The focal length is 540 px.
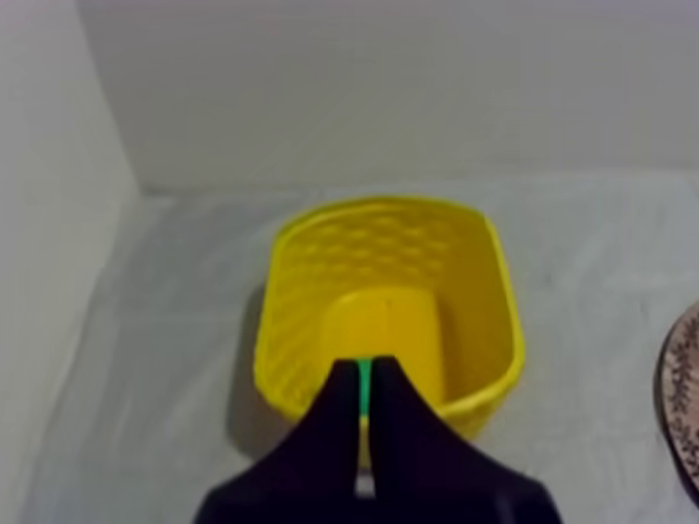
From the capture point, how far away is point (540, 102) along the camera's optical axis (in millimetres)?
628

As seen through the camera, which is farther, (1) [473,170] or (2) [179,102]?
(1) [473,170]

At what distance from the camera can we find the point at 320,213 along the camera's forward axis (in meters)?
0.50

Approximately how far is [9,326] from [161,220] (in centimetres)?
29.3

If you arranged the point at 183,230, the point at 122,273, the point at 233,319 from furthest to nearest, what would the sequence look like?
the point at 183,230 → the point at 122,273 → the point at 233,319

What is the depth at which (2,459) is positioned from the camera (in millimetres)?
399

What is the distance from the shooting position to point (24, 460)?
1.415 ft

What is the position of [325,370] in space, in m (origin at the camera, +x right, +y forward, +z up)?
(-0.022, 0.496, -0.100)

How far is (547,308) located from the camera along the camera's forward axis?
528mm

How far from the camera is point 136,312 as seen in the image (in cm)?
57.9

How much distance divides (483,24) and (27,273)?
22.28 inches

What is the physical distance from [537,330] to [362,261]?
0.622ft

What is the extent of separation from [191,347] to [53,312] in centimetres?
16.2

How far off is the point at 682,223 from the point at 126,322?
69.0 centimetres

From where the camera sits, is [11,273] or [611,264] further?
[611,264]

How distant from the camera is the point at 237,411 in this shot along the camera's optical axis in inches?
18.77

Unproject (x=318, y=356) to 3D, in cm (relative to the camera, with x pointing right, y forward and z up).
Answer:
(-2.9, 50.5, -8.9)

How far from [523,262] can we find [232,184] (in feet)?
1.30

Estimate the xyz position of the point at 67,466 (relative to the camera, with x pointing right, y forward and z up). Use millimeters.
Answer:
(-269, 438, -195)

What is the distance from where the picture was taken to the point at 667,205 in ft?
2.05

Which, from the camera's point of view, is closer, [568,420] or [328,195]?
[568,420]

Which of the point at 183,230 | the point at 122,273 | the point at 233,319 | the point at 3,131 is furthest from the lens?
the point at 183,230

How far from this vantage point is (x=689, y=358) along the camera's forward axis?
447 mm
